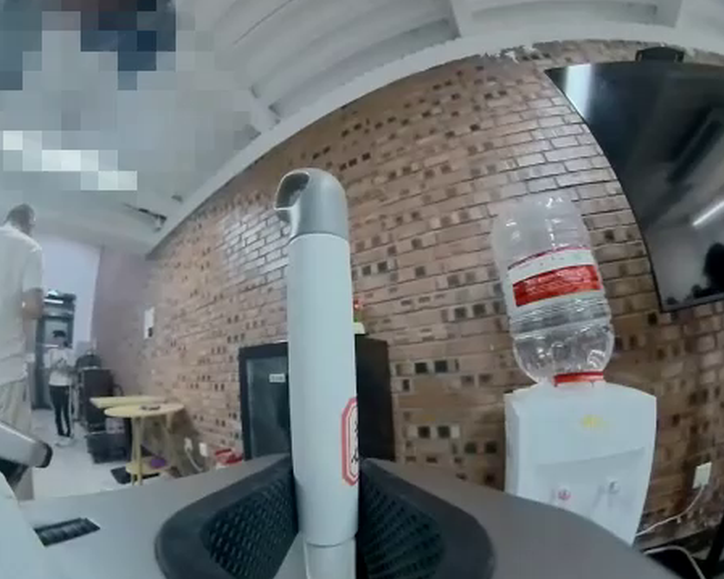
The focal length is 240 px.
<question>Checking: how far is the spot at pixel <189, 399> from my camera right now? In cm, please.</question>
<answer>Roughly 152.2 centimetres.</answer>
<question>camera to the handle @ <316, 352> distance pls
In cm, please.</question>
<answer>Roughly 7.4 centimetres from the viewpoint.</answer>
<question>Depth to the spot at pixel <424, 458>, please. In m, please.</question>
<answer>It's about 0.814 metres away.</answer>
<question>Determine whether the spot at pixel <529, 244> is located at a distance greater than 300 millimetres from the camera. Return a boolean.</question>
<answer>true</answer>
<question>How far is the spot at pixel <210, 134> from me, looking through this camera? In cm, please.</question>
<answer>Close to 182.3 centimetres.</answer>
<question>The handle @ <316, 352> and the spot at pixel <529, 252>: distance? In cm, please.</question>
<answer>Close to 62.6 centimetres.</answer>
